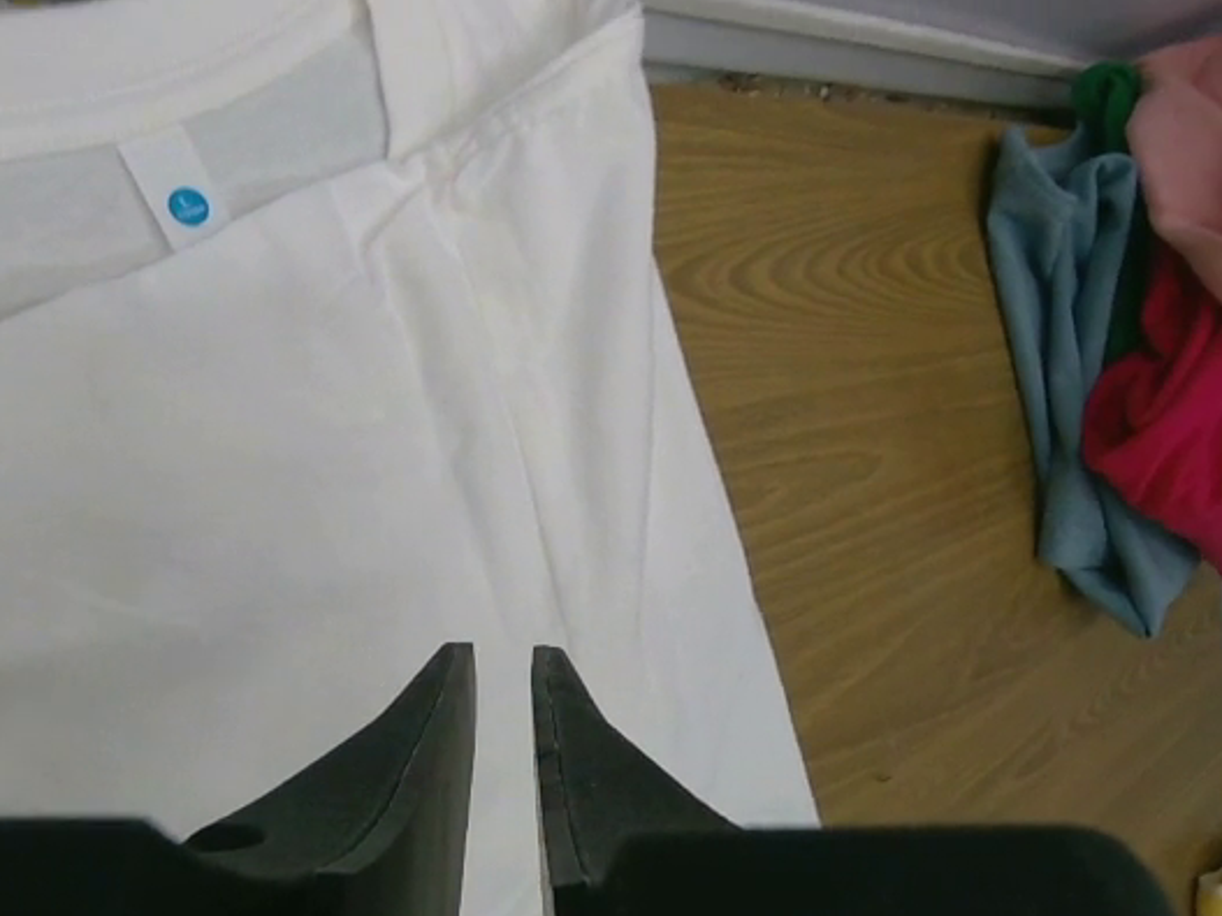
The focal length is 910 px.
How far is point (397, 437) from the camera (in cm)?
23.5
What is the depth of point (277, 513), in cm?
21.6
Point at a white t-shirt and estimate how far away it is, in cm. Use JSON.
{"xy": [154, 490], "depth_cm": 20.0}
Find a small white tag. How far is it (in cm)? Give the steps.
Location: (165, 165)
Edges: (144, 201), (203, 169)
Size in pixels = sqrt((203 - 144)**2 + (201 - 169)**2) = 67 px
Actual size ~ 1.5 cm
Distance from the camera = focal length * actual size / size in pixels = 910 * 1.5 / 67 = 20.4 cm
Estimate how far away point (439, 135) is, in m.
0.242
